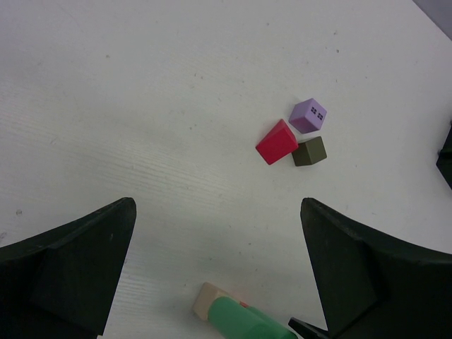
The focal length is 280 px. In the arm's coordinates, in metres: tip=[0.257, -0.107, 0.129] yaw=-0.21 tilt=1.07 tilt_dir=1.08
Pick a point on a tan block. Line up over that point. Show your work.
Tan block: at (209, 292)
Where the gripper would land: (157, 215)
Gap right in the picture ~ 0.052 m
Gap up in the picture ~ -0.074 m
Picture right, in the arm's axes = (cos(yaw), sin(yaw)) = (cos(-0.21), sin(-0.21)) = (0.978, -0.208)
Picture up, in the arm's axes = (-sin(yaw), cos(yaw)) = (0.208, 0.978)
Move = gap right * picture right + gap up * picture up = 0.052 * (0.978, -0.208) + (-0.074) * (0.208, 0.978) = (0.035, -0.083) m
Goal = tip + move = (0.257, -0.107) + (0.035, -0.083) = (0.292, -0.190) m
Distance to move = sqrt(0.035**2 + (-0.083)**2) = 0.090 m
Already lined up (within 0.02 m)? 0.090 >= 0.02, so no
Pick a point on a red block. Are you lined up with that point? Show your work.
Red block: at (280, 143)
Where the gripper would land: (157, 215)
Gap right in the picture ~ 0.132 m
Gap up in the picture ~ 0.083 m
Picture right, in the arm's axes = (cos(yaw), sin(yaw)) = (cos(-0.21), sin(-0.21)) = (0.978, -0.208)
Picture up, in the arm's axes = (-sin(yaw), cos(yaw)) = (0.208, 0.978)
Move = gap right * picture right + gap up * picture up = 0.132 * (0.978, -0.208) + 0.083 * (0.208, 0.978) = (0.146, 0.054) m
Goal = tip + move = (0.257, -0.107) + (0.146, 0.054) = (0.403, -0.053) m
Distance to move = sqrt(0.146**2 + 0.054**2) = 0.156 m
Lined up (within 0.02 m)? 0.156 >= 0.02, so no
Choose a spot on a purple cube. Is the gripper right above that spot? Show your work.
Purple cube: at (308, 114)
Where the gripper would land: (157, 215)
Gap right in the picture ~ 0.167 m
Gap up in the picture ~ 0.119 m
Picture right, in the arm's axes = (cos(yaw), sin(yaw)) = (cos(-0.21), sin(-0.21)) = (0.978, -0.208)
Picture up, in the arm's axes = (-sin(yaw), cos(yaw)) = (0.208, 0.978)
Move = gap right * picture right + gap up * picture up = 0.167 * (0.978, -0.208) + 0.119 * (0.208, 0.978) = (0.188, 0.082) m
Goal = tip + move = (0.257, -0.107) + (0.188, 0.082) = (0.445, -0.025) m
Distance to move = sqrt(0.188**2 + 0.082**2) = 0.205 m
Lined up (within 0.02 m)? 0.205 >= 0.02, so no
